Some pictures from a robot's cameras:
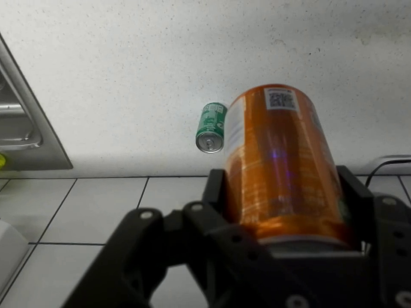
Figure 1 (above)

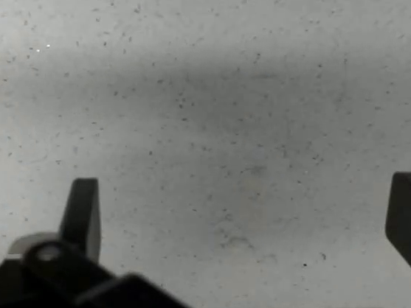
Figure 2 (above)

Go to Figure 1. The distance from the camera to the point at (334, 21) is 51.4cm.
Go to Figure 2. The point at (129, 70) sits 35.6cm from the camera.
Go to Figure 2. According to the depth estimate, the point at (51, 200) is 37.8cm from the camera.
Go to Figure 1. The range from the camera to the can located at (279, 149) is 14.0cm.
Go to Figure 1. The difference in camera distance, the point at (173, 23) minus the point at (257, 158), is 41.1cm.
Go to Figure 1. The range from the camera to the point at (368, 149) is 68.3cm.
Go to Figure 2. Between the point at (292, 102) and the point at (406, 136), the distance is 9.6cm.
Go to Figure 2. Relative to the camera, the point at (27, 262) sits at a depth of 10.7cm.
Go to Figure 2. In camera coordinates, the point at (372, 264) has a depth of 46.5cm.
